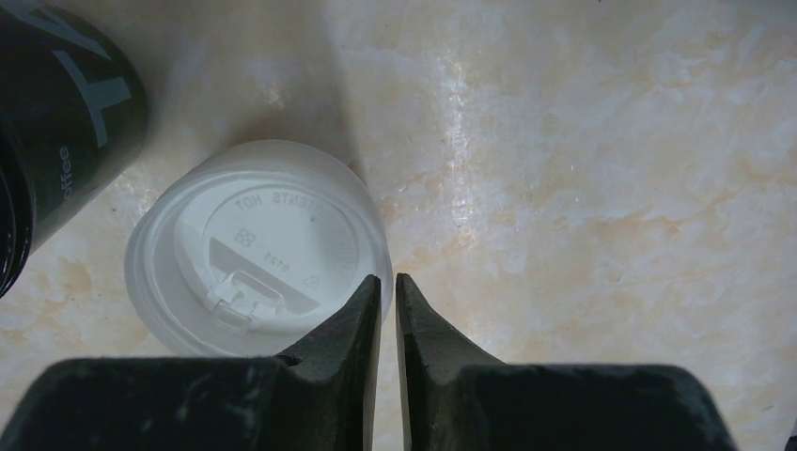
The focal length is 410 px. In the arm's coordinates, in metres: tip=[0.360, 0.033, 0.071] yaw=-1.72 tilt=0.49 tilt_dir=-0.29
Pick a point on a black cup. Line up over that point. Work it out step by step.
Black cup: pixel (73, 96)
Where the gripper would land: (381, 227)
Error right in the picture ≈ -0.087 m
Error up in the picture ≈ 0.066 m
Picture right, in the arm's axes = (cos(yaw), sin(yaw)) = (cos(-1.72), sin(-1.72)) = (-0.149, -0.989)
Picture up, in the arm's axes = (-sin(yaw), cos(yaw)) = (0.989, -0.149)
Move = error right × picture right + error up × picture up = -0.087 × (-0.149, -0.989) + 0.066 × (0.989, -0.149) = (0.078, 0.076) m
New position = tip + move = (0.360, 0.033) + (0.078, 0.076) = (0.438, 0.109) m
Distance to move = √(0.078² + 0.076²) = 0.109 m
Lined up before the move (within 0.02 m)? 0.109 ≥ 0.02, so no
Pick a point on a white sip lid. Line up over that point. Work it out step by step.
White sip lid: pixel (258, 244)
Where the gripper would land: (381, 227)
Error right in the picture ≈ -0.047 m
Error up in the picture ≈ 0.012 m (measured in the arm's xy plane; from this camera angle, the point appears below the landing spot)
Picture right, in the arm's axes = (cos(yaw), sin(yaw)) = (cos(-1.72), sin(-1.72)) = (-0.149, -0.989)
Picture up, in the arm's axes = (-sin(yaw), cos(yaw)) = (0.989, -0.149)
Move = error right × picture right + error up × picture up = -0.047 × (-0.149, -0.989) + 0.012 × (0.989, -0.149) = (0.019, 0.045) m
New position = tip + move = (0.360, 0.033) + (0.019, 0.045) = (0.379, 0.078) m
Distance to move = √(0.019² + 0.045²) = 0.049 m
Lined up before the move (within 0.02 m)? 0.049 ≥ 0.02, so no
